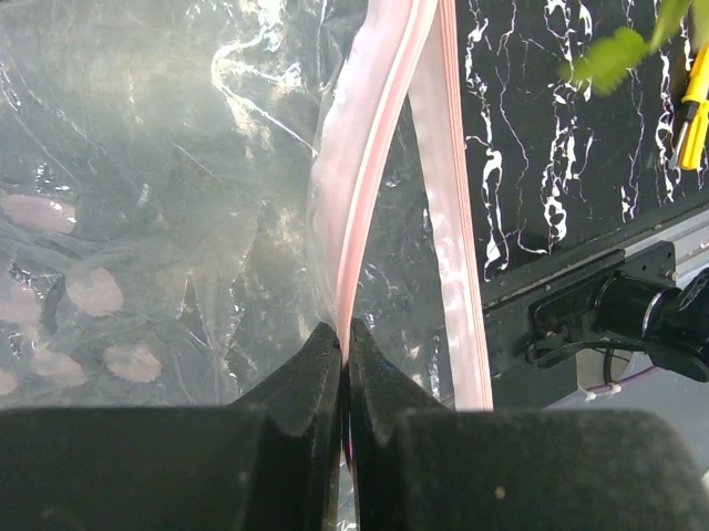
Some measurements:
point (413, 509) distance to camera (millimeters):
31
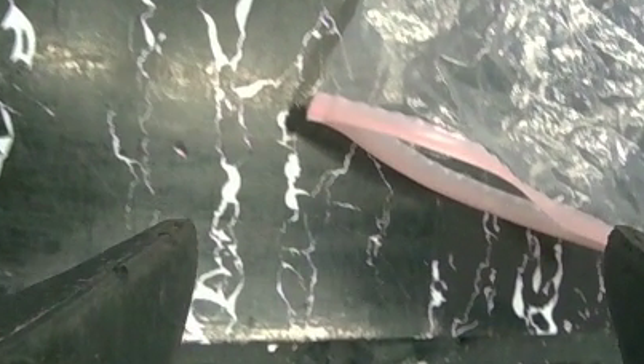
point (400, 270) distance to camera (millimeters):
398
